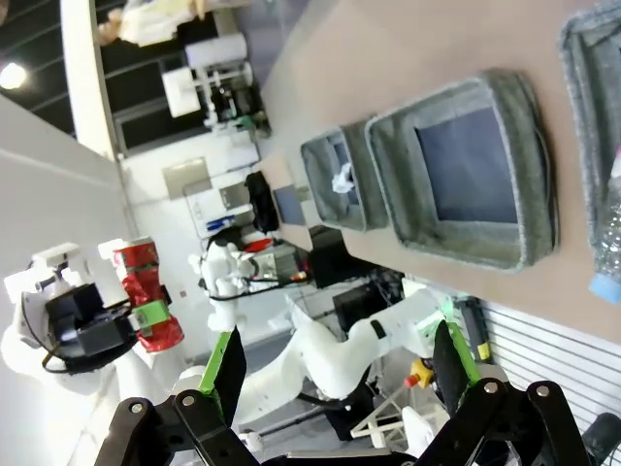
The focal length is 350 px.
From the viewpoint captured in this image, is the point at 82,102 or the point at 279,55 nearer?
the point at 279,55

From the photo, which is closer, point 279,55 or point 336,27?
point 336,27

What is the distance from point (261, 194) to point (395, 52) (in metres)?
1.915

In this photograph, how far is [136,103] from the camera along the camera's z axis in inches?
193.06

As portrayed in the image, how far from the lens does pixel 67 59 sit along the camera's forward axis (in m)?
4.077

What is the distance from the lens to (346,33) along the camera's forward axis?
639 mm

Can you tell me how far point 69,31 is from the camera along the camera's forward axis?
394.9 cm

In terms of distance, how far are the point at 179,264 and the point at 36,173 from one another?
10.407 ft

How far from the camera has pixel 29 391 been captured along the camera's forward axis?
1435 mm

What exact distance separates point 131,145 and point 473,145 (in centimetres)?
565.7

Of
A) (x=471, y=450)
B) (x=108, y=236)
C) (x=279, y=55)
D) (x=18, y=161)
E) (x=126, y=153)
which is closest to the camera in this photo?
(x=471, y=450)

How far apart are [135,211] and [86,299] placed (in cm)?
548.0

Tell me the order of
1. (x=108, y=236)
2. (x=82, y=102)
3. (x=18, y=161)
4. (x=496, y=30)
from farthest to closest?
(x=82, y=102)
(x=108, y=236)
(x=18, y=161)
(x=496, y=30)

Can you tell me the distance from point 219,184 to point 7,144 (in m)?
3.547

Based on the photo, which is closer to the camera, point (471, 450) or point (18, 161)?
point (471, 450)

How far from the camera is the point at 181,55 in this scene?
4.916 meters

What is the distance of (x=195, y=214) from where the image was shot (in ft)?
17.641

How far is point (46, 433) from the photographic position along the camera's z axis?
139.0 centimetres

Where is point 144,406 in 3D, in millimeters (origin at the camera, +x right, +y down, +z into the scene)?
(-49, 49, 92)

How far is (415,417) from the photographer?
40.57 inches

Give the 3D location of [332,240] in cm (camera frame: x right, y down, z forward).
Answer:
(13.8, -1.1, 199.6)

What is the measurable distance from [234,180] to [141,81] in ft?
7.433

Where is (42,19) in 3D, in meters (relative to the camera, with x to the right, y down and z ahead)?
(-4.189, -3.509, 3.621)
